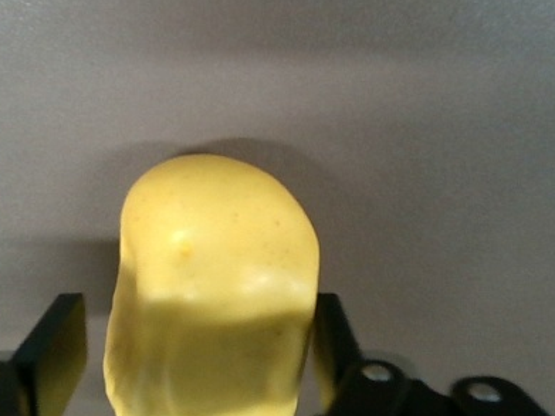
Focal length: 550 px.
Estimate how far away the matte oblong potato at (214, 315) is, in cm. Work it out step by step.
Real span: about 4.9 cm
Edge pixels: (113, 303), (308, 327)
Span in the image = sqrt((308 - 113)^2 + (327 - 303)^2) = 196 px
Distance from the camera = focal length * real span / span in the image = 550 * 4.9 / 196 = 13.8 cm
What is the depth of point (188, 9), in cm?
15.0
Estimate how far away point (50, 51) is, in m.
0.153
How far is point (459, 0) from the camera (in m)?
0.151
